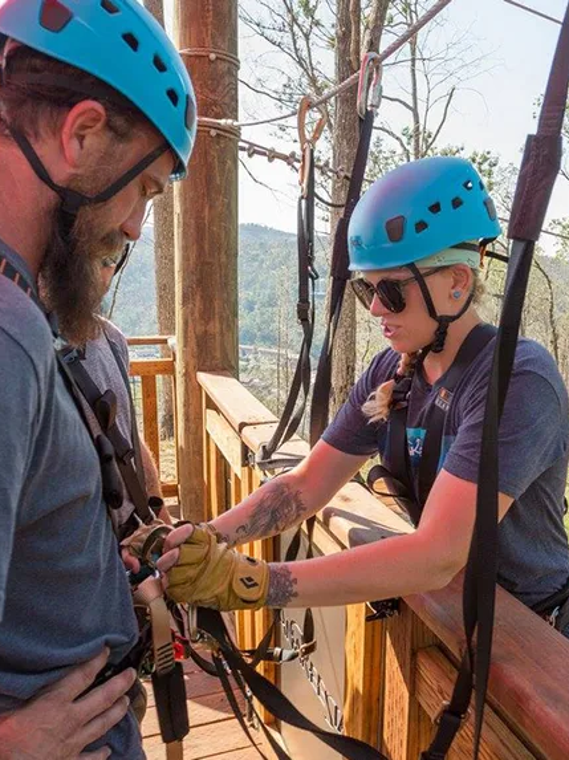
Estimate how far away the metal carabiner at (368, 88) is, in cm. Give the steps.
Edges: (368, 53), (364, 115)
True size: about 22.5 cm
Size in the image = sqrt((368 - 364)^2 + (115 - 53)^2) = 62 px
Focal length: about 640 px
Depth = focal length * true size / size in the image = 640 * 22.5 / 62 = 232.3 cm
